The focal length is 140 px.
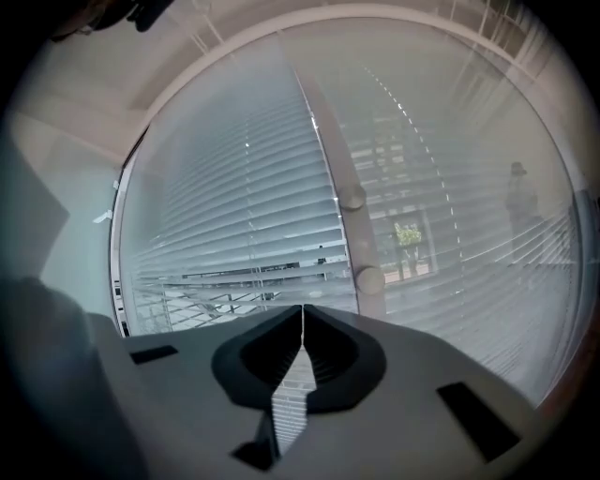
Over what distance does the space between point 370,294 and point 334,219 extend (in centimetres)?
11.3

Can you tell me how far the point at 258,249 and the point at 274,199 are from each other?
90 mm

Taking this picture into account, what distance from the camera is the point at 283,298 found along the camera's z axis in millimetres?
213

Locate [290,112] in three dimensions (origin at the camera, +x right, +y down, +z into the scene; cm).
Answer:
(-2.3, -27.2, 24.7)

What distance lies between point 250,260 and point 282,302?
9.0 centimetres

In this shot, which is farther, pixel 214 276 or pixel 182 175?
pixel 182 175

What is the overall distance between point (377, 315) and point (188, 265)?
1.268ft

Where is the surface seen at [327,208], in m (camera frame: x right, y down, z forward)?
(0.040, -0.045, 0.208)

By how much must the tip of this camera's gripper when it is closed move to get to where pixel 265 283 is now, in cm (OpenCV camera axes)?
(-5.1, 2.1, 11.8)

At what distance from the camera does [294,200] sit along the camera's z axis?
224mm

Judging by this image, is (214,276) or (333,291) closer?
(333,291)

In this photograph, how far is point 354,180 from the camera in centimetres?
16.8

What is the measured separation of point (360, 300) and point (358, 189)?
13.0 cm

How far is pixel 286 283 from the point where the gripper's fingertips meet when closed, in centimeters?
11.1

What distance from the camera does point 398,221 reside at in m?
0.18

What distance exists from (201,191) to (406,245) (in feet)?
1.40

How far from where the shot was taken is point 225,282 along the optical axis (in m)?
0.25

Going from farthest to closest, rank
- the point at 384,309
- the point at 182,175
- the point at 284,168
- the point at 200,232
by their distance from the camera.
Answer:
the point at 182,175 > the point at 200,232 > the point at 284,168 > the point at 384,309

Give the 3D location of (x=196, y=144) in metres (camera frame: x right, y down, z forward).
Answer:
(-0.326, -0.293, 0.334)

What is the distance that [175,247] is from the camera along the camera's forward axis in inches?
12.05

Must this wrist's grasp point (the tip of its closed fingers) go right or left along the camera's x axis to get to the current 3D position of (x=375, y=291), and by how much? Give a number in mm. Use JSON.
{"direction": "right", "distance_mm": 91}

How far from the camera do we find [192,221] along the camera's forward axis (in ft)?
0.96

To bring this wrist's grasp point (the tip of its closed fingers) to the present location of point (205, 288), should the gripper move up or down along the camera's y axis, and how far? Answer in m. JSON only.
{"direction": "down", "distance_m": 0.055}

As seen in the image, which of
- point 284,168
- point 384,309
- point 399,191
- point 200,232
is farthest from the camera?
point 200,232

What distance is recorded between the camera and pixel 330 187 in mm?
209

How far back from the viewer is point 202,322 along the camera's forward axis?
261mm

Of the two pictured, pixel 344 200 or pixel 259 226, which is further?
pixel 259 226
